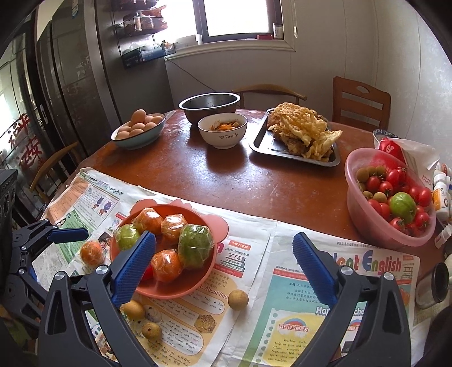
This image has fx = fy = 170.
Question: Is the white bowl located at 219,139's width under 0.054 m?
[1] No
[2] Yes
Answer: [1]

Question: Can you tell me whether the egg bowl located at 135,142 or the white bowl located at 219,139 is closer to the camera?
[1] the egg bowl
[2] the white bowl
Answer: [2]

